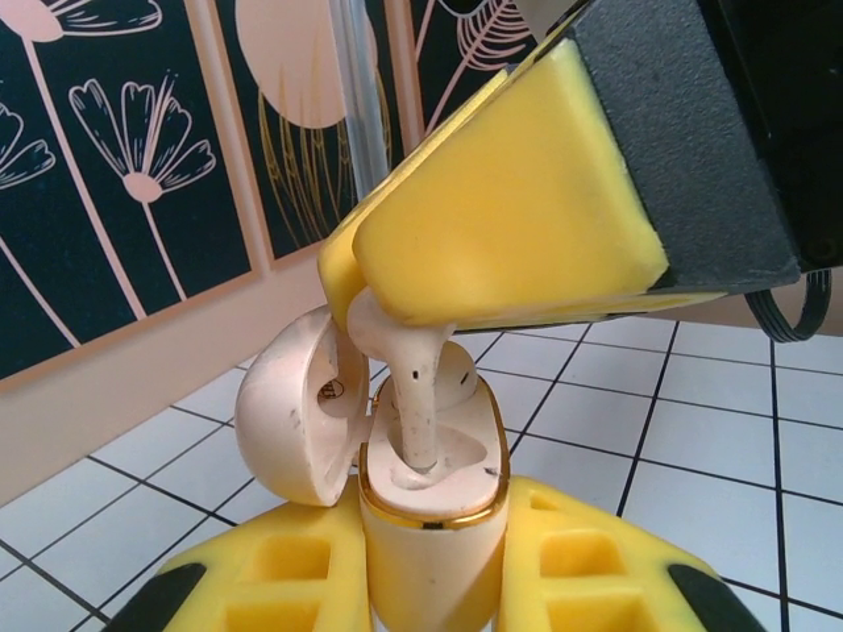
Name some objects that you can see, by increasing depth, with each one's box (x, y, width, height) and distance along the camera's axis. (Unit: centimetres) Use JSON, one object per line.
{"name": "botanical art print", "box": [0, 0, 250, 379], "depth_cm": 54.0}
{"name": "botanical art print", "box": [216, 0, 187, 258], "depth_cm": 70.7}
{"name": "botanical art print", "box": [411, 0, 125, 134], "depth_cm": 73.5}

